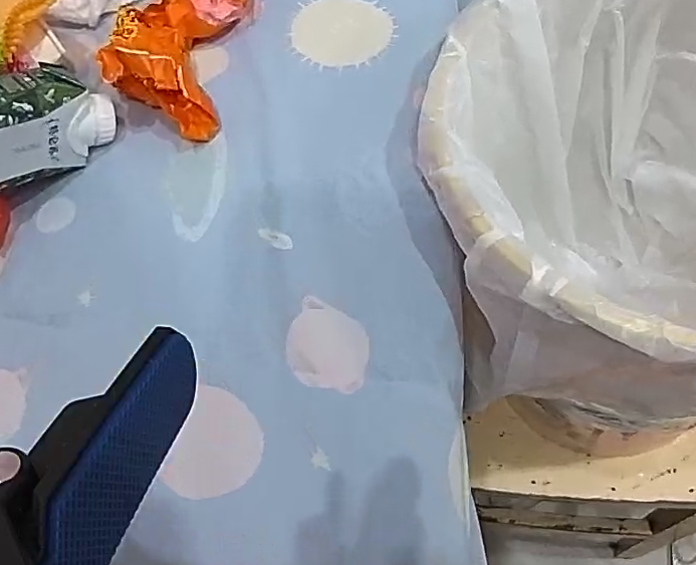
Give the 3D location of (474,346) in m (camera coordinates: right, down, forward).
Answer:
(0.053, 0.028, 0.263)

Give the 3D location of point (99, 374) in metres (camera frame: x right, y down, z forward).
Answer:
(-0.107, 0.043, 0.254)

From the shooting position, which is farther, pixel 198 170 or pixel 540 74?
pixel 540 74

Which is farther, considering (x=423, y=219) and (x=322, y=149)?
(x=322, y=149)

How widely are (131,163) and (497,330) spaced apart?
204mm

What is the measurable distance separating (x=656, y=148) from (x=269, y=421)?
0.326 m

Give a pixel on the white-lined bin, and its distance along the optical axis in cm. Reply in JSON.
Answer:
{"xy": [679, 149], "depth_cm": 38.5}

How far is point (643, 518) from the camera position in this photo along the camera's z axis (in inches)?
23.99

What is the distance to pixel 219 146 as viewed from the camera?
309 mm

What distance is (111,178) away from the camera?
31.0 cm

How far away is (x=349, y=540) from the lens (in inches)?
8.32

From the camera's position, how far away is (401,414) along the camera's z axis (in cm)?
23.3

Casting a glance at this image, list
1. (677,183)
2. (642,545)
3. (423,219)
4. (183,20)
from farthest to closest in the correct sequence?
(642,545) → (677,183) → (183,20) → (423,219)

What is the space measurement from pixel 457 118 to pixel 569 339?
111 mm

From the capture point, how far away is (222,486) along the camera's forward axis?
0.225 m

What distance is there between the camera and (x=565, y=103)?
0.366 m

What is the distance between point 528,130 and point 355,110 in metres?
0.130

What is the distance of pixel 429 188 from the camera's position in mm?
280
